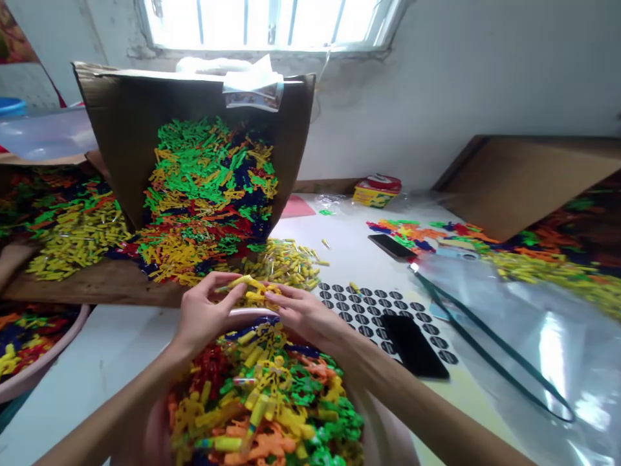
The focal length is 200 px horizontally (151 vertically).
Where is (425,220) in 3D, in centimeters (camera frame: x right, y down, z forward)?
(48.5, -7.7, 115.8)

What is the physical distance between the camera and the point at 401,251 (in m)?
0.875

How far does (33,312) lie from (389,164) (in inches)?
61.04

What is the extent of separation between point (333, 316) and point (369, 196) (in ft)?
3.206

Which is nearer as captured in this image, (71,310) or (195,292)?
(195,292)

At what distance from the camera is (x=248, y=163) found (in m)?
0.720

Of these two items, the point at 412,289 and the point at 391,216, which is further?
the point at 391,216

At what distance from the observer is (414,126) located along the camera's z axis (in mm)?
1142

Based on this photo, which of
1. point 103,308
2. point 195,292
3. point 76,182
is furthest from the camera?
point 76,182

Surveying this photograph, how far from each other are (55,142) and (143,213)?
349 mm

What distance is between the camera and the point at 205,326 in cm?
22.3

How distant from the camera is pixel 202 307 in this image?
9.10 inches

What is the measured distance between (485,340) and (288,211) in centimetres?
76.5

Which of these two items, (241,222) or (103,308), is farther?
(241,222)

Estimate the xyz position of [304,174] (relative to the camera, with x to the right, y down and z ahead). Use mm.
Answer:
(-38, -418, 1154)

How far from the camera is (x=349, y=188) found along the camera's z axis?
1.220 meters

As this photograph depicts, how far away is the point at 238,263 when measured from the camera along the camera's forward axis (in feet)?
2.019

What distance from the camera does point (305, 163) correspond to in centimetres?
108.6

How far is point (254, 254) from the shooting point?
0.658 metres

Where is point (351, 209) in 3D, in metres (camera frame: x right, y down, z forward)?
(0.181, -0.153, 1.112)

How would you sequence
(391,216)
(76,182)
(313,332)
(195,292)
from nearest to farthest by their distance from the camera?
(195,292) < (313,332) < (76,182) < (391,216)

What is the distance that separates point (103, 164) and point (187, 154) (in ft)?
1.097

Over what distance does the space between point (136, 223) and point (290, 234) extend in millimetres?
575
